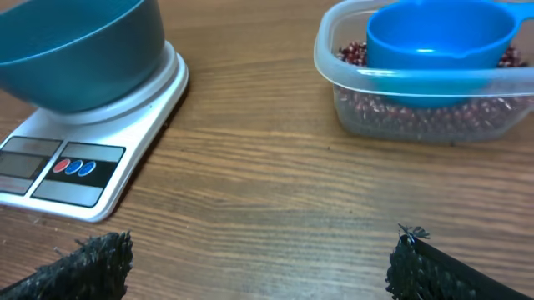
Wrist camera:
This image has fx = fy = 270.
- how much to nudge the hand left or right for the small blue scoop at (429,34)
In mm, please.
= right: 129
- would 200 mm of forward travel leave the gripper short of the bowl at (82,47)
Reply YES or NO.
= NO.
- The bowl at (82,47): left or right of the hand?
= left
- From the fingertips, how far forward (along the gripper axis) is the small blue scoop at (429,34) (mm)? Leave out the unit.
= 160
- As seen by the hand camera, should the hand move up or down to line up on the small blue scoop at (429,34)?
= up
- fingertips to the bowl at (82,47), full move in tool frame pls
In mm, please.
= left: 130 / up: 58 / forward: 130
